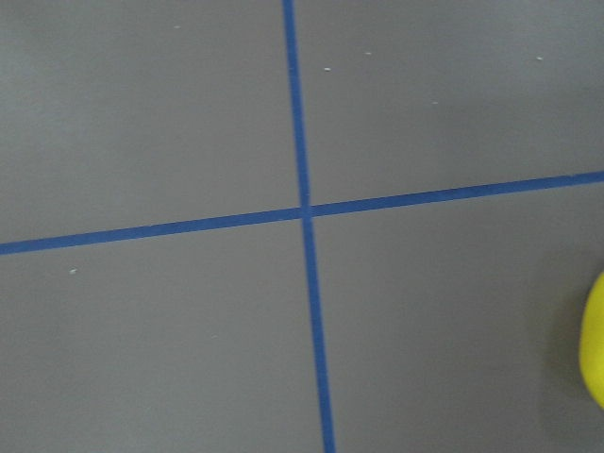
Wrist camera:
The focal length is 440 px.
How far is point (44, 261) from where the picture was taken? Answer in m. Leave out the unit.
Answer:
0.39
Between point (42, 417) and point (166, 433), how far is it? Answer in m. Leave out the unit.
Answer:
0.11
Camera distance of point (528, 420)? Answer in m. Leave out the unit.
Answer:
0.37
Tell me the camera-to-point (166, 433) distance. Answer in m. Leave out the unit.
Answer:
0.38
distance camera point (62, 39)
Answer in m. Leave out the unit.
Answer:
0.40
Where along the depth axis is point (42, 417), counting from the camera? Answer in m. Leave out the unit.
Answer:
0.38
